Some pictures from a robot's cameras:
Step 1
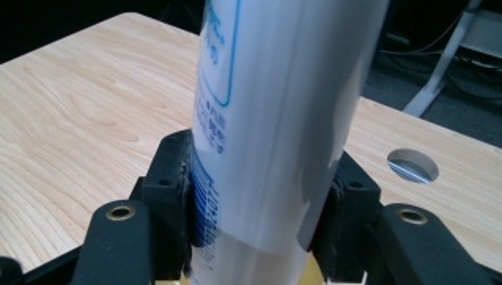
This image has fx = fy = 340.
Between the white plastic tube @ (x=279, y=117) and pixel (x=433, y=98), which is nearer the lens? It looks like the white plastic tube @ (x=279, y=117) is nearer.
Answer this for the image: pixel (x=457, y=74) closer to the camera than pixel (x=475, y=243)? no
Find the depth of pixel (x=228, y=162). It's about 6.6cm away.
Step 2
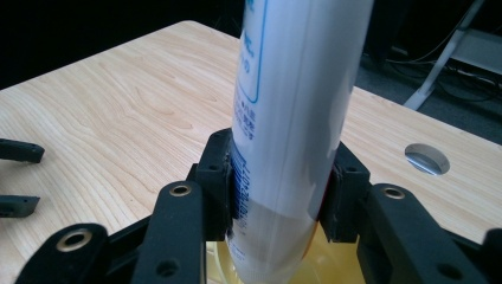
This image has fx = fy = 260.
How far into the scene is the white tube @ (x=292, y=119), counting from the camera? About 5.9cm from the camera.
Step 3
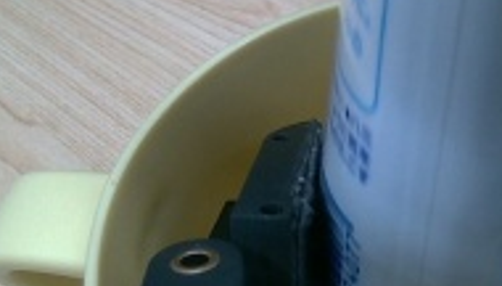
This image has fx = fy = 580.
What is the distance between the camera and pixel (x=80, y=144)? That's 22.2cm.
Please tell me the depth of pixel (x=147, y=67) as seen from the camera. Estimated at 23.7cm.
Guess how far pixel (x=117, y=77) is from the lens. I'd estimate 23.6cm.
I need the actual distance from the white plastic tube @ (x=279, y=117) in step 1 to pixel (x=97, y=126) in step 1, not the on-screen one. Straight line: 38.3cm.
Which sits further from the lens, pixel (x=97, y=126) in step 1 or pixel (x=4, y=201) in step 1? Pixel (x=97, y=126) in step 1 is more distant.
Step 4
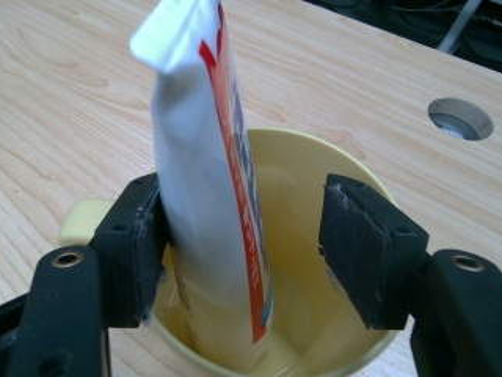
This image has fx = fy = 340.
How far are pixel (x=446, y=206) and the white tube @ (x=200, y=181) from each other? I get 22.0cm.
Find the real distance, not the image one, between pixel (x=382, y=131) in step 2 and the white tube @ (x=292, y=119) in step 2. About 33.0cm, straight-line.
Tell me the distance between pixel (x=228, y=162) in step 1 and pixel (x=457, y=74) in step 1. I get 208.7cm.
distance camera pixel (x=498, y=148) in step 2 32.3cm, roughly.
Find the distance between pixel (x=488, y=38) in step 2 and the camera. It's roughly 117.1cm from the lens.
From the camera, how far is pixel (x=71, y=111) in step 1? Estimated at 41.0cm.
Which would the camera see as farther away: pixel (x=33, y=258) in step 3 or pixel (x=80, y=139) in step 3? Looks like pixel (x=80, y=139) in step 3.
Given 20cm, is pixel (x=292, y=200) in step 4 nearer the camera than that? yes
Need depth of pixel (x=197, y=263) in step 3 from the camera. 7.4cm from the camera.
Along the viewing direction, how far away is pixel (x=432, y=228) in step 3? Around 6.3cm.
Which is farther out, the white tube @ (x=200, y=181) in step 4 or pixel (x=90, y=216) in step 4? Pixel (x=90, y=216) in step 4 is the farther one.
